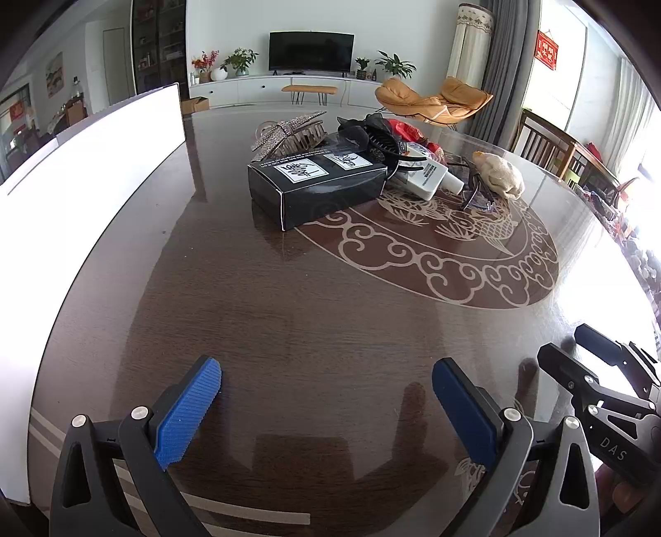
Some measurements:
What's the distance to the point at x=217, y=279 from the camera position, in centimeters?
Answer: 15.2 cm.
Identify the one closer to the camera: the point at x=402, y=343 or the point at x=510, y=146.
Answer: The point at x=402, y=343.
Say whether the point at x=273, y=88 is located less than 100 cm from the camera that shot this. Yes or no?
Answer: No.
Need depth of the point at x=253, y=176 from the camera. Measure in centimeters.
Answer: 18.2 cm.
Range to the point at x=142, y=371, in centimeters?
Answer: 10.9 cm.
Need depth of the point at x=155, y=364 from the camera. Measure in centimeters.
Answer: 11.3 cm.
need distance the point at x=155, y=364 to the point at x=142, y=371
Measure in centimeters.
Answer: 1.0 cm.
